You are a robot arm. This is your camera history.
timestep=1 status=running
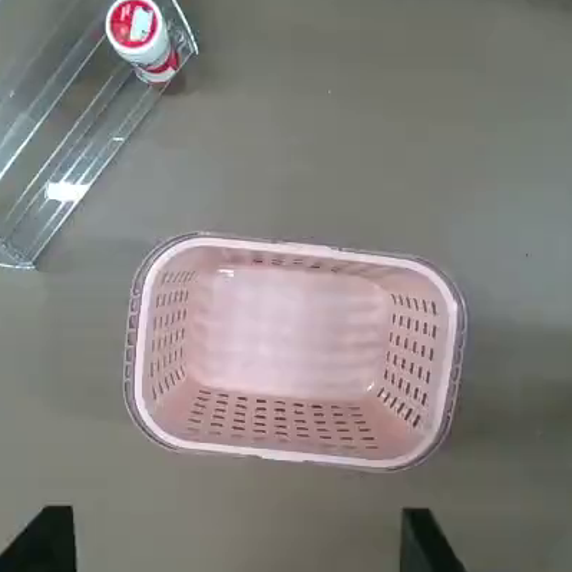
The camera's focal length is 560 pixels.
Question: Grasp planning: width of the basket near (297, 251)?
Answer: 7.8 inches.

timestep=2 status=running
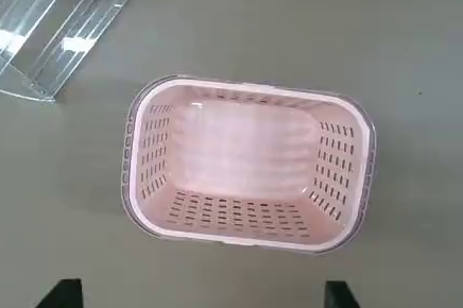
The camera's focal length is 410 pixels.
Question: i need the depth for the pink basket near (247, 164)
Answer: 26.2 inches.

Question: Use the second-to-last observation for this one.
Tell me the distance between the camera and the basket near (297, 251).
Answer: 19.4 inches.

